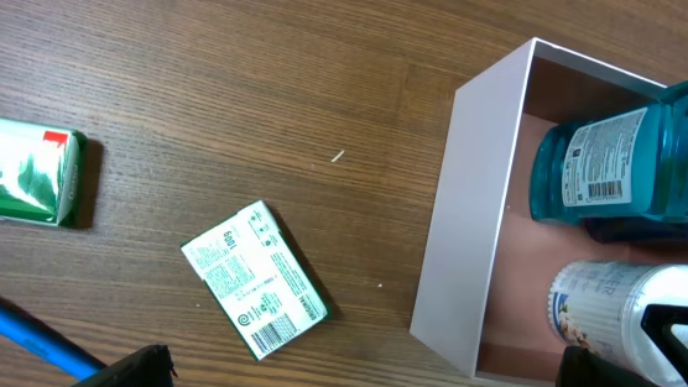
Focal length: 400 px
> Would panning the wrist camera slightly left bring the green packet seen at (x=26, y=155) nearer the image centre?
yes
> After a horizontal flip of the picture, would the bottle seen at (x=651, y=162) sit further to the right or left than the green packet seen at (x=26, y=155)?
left
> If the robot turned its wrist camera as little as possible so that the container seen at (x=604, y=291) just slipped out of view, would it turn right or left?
left
